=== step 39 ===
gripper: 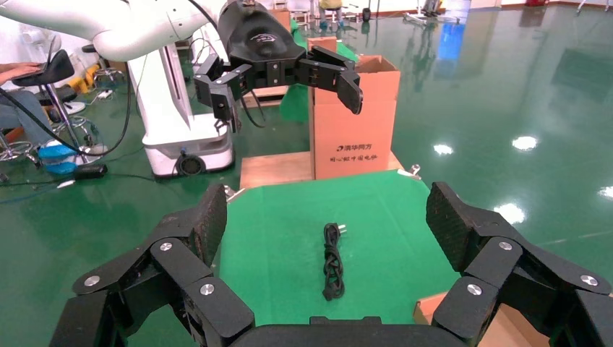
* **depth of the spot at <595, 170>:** 1.94m
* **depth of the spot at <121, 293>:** 0.09m
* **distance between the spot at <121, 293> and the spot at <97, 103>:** 3.86m
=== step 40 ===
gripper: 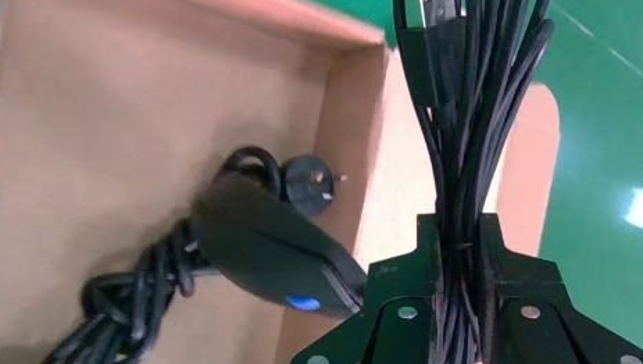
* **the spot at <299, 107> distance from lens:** 0.38m
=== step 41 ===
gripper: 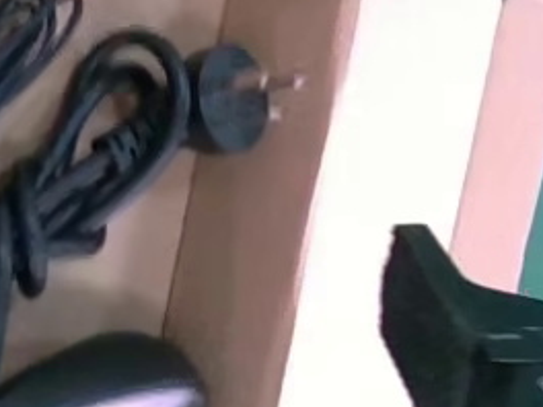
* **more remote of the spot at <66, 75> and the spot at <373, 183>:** The spot at <373, 183>
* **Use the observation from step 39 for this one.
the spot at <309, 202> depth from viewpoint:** 0.90m
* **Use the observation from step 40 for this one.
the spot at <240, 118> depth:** 0.36m
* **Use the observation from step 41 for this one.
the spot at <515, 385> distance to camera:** 0.12m
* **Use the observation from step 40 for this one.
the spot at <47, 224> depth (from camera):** 0.31m
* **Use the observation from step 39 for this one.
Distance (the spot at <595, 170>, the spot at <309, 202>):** 2.06m
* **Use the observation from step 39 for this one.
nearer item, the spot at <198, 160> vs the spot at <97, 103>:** The spot at <198, 160>
